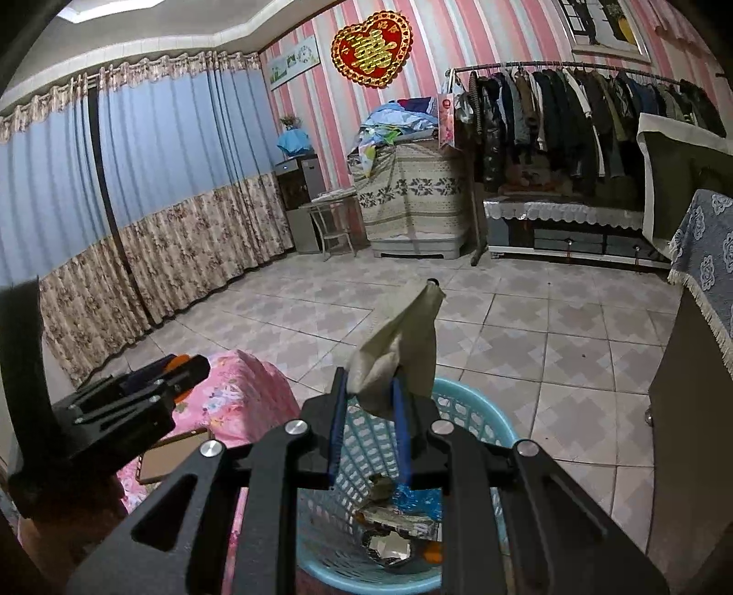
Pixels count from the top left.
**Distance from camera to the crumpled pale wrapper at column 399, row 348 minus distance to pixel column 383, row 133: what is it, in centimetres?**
About -158 cm

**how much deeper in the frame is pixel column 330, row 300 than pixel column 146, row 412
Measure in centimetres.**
About 167 cm

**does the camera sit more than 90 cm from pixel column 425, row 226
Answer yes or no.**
Yes

